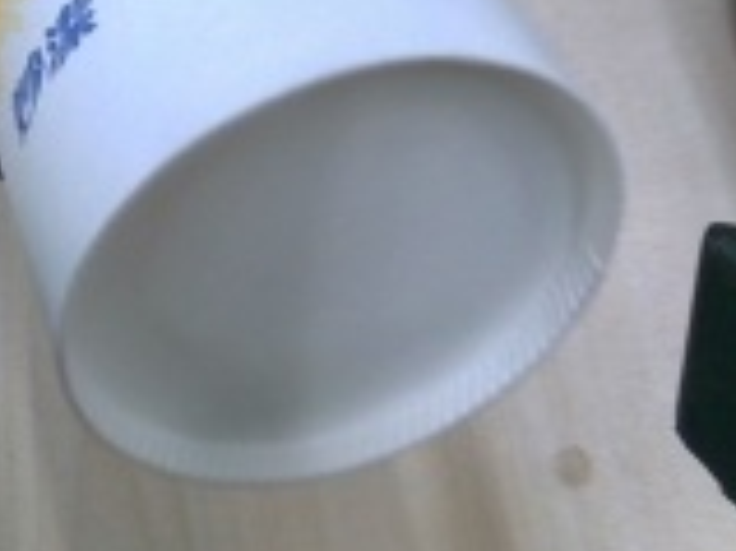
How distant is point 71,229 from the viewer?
0.257 feet

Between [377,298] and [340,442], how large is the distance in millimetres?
17

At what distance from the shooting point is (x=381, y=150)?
8.8cm

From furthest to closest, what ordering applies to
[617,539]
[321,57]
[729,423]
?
[617,539], [729,423], [321,57]

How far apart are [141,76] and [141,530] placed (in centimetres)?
11.5

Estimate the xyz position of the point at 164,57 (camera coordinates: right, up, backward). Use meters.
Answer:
(-0.016, 0.017, -0.078)

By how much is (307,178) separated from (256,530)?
0.101 meters

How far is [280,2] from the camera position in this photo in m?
0.078

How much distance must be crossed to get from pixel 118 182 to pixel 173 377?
0.025 m

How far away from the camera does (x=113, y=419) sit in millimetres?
91

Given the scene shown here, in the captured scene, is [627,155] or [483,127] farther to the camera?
[627,155]

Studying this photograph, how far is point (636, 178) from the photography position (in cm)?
18.5

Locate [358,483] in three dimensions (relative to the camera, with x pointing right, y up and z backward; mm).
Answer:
(-2, -35, -174)

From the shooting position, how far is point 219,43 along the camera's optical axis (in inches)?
3.01

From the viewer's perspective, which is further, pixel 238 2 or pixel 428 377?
pixel 428 377

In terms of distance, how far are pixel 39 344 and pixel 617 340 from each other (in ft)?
0.336

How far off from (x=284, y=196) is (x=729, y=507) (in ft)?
0.371

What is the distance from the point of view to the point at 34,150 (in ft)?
0.277

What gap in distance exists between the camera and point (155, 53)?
7.8cm

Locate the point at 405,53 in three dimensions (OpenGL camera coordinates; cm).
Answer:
(0.3, 1.7, -7.6)

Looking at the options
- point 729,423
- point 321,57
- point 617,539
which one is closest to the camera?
point 321,57

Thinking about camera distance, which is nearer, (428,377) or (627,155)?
(428,377)

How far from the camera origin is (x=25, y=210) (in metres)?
0.087
